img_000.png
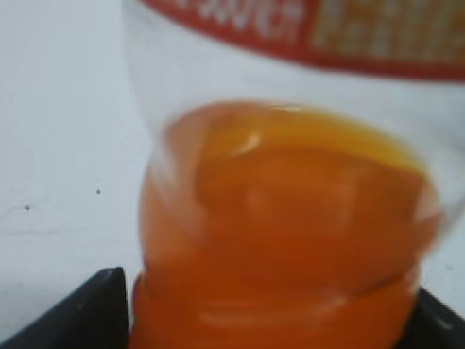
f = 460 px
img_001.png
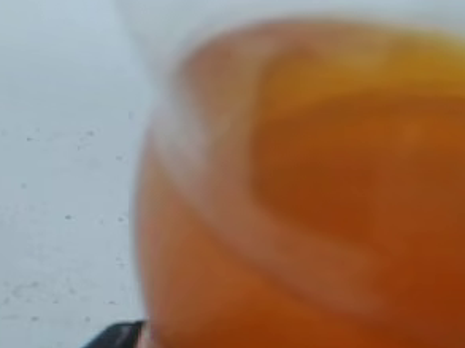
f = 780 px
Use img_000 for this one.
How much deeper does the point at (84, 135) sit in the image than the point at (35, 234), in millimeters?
63 mm.
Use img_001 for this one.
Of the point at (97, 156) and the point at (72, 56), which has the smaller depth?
The point at (97, 156).
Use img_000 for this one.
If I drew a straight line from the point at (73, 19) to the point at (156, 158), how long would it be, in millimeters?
218 mm.
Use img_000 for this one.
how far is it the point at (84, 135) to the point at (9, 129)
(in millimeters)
40 mm.
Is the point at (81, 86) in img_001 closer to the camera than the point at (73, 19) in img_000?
Yes.
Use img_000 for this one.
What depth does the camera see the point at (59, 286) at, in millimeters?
171 mm.
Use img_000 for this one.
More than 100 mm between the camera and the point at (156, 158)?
Yes.
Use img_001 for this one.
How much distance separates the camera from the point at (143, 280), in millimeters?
177 mm.
